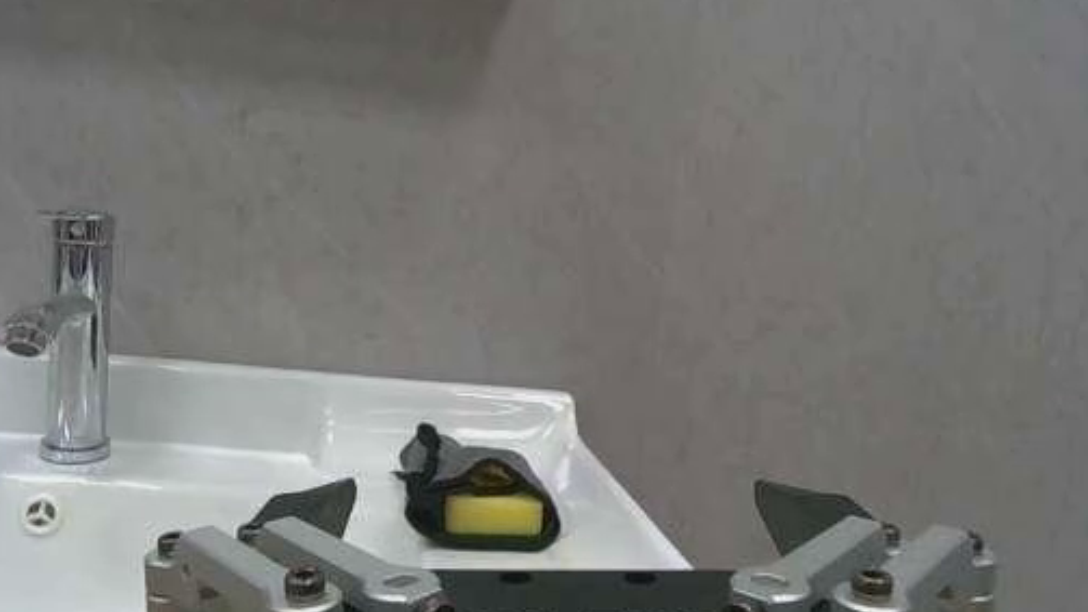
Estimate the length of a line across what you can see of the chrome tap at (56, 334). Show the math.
True size ≈ 19.1 cm
Edges: (55, 461), (58, 212)
Size in pixels = sqrt((58 - 55)^2 + (461 - 212)^2) = 249 px
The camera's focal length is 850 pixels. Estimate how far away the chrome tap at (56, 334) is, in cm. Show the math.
Depth = focal length * true size / size in pixels = 850 * 19.1 / 249 = 65.2 cm
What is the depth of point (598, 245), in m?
0.772
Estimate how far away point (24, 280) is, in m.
0.699
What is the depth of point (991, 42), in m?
0.802
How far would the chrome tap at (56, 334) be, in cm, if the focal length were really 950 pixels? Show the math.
Depth = focal length * true size / size in pixels = 950 * 19.1 / 249 = 72.9 cm
